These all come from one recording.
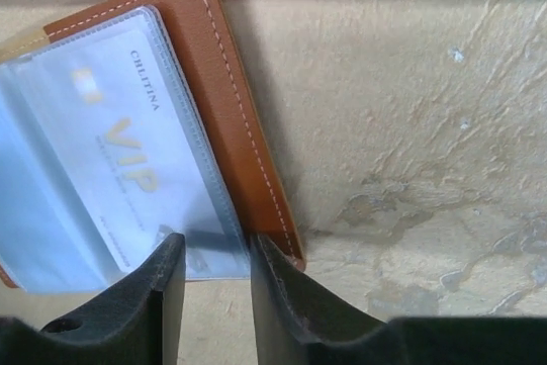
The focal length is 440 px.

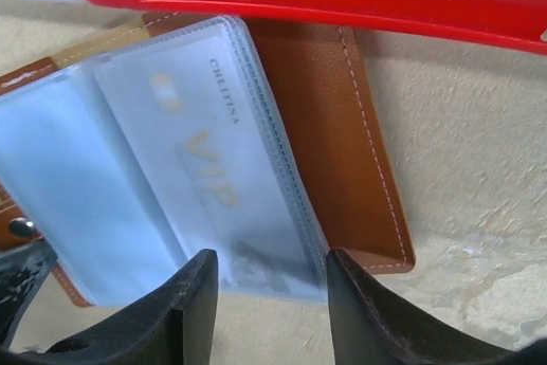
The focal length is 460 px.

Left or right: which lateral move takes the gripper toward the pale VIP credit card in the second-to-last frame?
left
